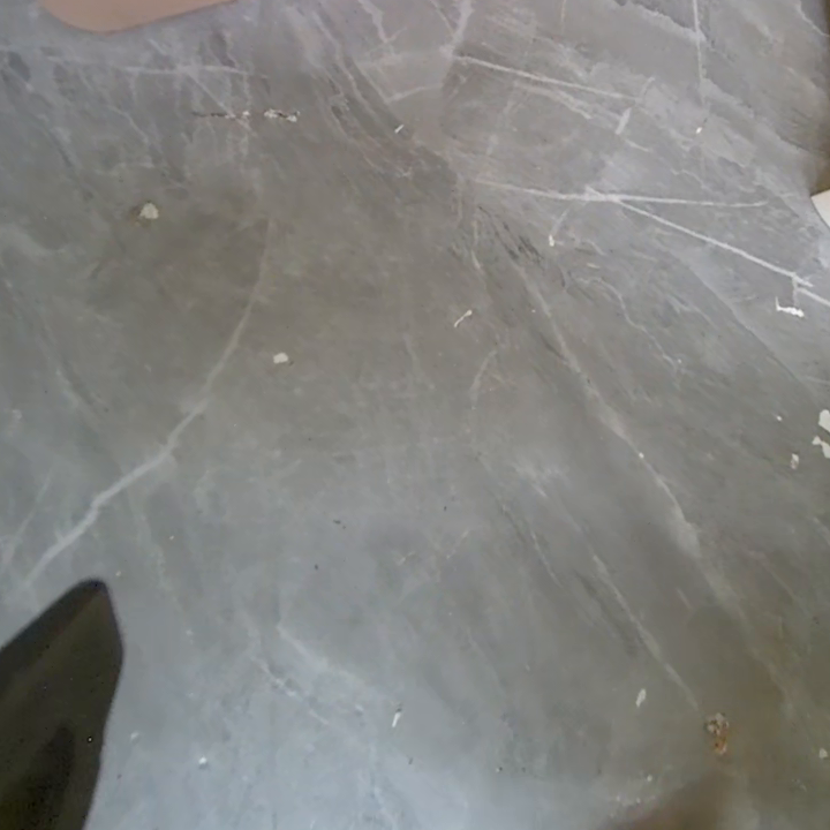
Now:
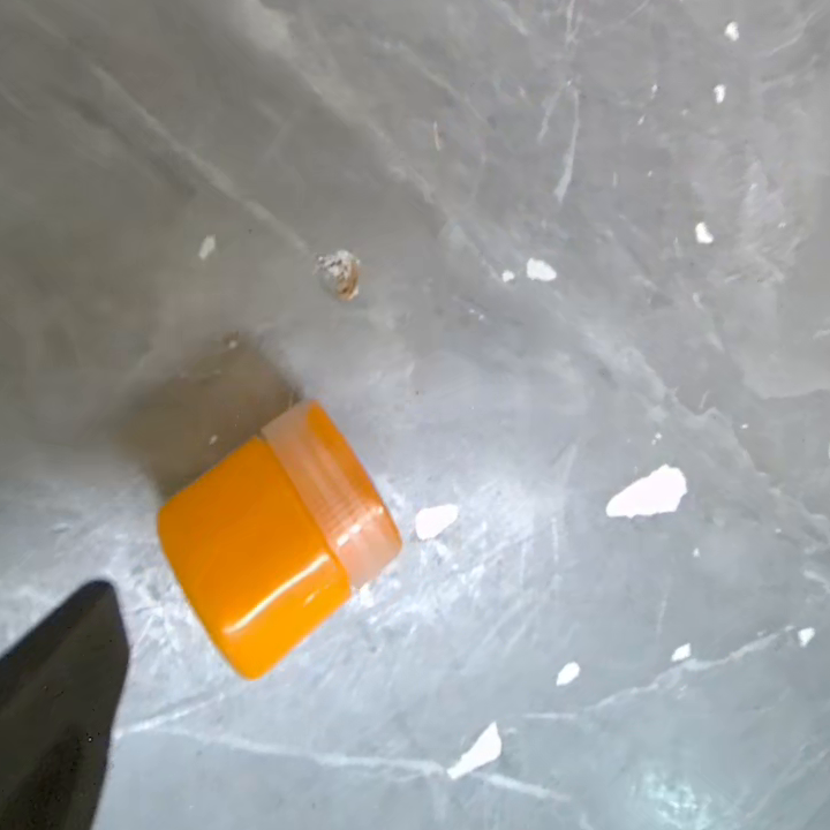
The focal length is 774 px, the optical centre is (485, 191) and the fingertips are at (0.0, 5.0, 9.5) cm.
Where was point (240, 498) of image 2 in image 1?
out of view
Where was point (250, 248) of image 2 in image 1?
[665, 702]
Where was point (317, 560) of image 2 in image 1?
out of view
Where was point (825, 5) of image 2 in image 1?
out of view
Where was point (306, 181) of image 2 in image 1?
[701, 654]
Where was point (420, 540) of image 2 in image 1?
out of view
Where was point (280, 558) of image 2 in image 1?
out of view
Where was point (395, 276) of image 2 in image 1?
[749, 740]
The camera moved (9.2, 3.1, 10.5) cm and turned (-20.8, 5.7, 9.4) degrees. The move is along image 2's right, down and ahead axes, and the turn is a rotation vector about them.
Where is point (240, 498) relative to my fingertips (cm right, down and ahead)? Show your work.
In image 1: out of view, so can't triangulate
Depth by eye: about 13.6 cm
Right of the camera: about -4.3 cm
Down from the camera: about 5.1 cm
From the fingertips = (right, down, depth) - fingertips = (-4.3, 5.1, 13.6) - (0.0, 5.0, 9.5) = (-4.3, 0.1, 4.1) cm
Between the fingers? no
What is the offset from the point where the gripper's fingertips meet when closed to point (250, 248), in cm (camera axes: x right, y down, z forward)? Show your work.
In image 1: (665, 702)
Lens distortion: small
Without the rotation = (665, 702) rotated by (20.8, -5.7, -9.4) degrees = (613, 336)
Shift in x = 613 - 250 = 363 px
Pixels from centre = 613 - 485 = 128 px
Depth = (focal length * move right - pixels from centre * move ahead) / shift = (774 * 9.2 - 128 * 10.5) / 363 = (7120.8 - 1344) / 363 = 5776.8 / 363 = 15.9 cm
Right of the camera = (x - centre x) * depth / focal length = (250 - 485) * 15.9 / 774 = -4.8 cm
Down from the camera = (y - centre y) * depth / focal length = (248 - 191) * 15.9 / 774 = 1.2 cm
From the fingertips = (right, down, depth) - fingertips = (-4.8, 1.2, 15.9) - (0.0, 5.0, 9.5) = (-4.8, -3.8, 6.4) cm
Between the fingers? no
